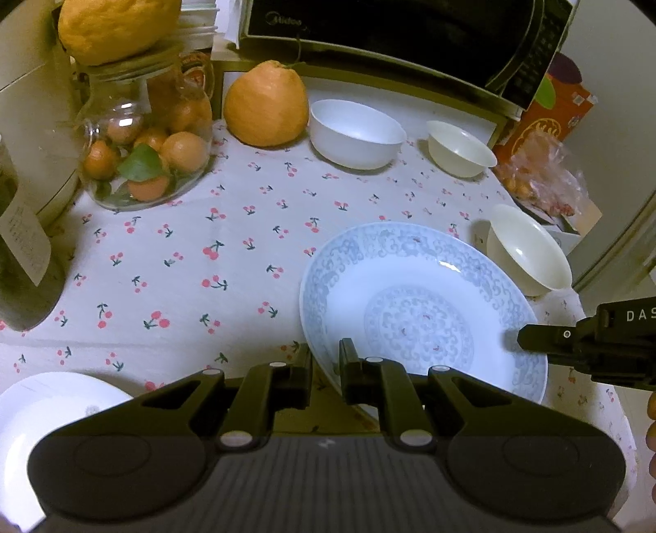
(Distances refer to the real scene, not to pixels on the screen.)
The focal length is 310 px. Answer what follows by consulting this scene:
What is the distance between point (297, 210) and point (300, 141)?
12.9cm

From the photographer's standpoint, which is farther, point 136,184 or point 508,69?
point 508,69

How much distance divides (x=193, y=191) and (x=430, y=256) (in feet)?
0.685

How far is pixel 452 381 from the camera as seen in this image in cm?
8.6

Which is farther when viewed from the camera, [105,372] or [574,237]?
[574,237]

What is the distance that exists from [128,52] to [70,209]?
153mm

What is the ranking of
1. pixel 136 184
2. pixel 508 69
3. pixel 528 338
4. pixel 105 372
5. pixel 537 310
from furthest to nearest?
pixel 508 69 → pixel 537 310 → pixel 136 184 → pixel 528 338 → pixel 105 372

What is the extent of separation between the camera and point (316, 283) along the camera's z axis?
0.185m

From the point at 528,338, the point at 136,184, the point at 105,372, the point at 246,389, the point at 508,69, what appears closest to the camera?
the point at 246,389

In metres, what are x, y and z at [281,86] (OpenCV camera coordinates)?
(-0.043, -0.191, 0.257)

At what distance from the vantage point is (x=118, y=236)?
196mm

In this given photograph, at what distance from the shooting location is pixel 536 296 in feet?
0.884

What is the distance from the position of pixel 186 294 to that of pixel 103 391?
86 millimetres

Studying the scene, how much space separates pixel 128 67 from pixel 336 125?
0.248 metres

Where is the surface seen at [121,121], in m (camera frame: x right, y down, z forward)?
(-0.161, -0.125, 0.177)

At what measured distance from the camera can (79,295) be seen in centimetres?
16.2

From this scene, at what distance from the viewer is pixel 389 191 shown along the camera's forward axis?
1.020 feet

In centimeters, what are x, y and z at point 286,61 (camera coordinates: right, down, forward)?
(-4.9, -27.9, 31.7)

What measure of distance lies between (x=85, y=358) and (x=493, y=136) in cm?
64.6

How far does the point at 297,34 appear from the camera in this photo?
0.250 m

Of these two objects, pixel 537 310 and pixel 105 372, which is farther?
pixel 537 310

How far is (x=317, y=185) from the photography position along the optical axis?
0.944 ft

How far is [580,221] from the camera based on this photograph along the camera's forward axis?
0.575m
